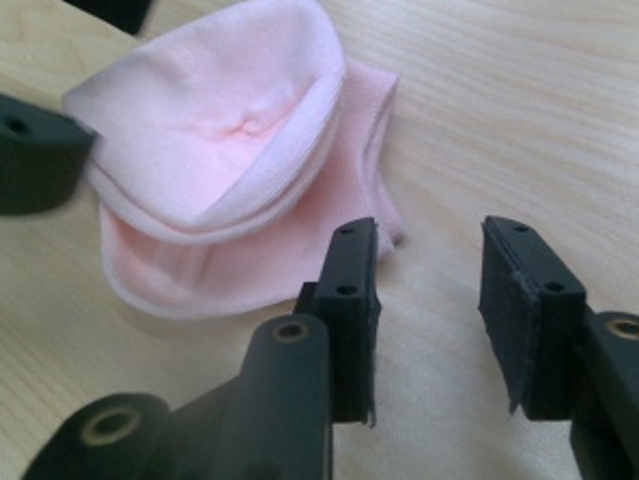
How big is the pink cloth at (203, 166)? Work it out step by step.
Physical span ~ 8.3 cm
Endpoints: (99, 193), (385, 122)
Apparent span = sqrt((385 - 99)**2 + (193 - 122)**2) = 295 px
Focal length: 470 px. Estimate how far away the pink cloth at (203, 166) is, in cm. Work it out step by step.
Distance = focal length * physical span / apparent span = 470 * 8.3 / 295 = 13.2 cm
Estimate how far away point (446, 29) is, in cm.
18.5
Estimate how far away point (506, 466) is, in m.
0.100
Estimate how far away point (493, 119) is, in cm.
15.7
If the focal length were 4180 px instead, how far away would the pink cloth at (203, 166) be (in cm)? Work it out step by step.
Distance = focal length * physical span / apparent span = 4180 * 8.3 / 295 = 117.6 cm
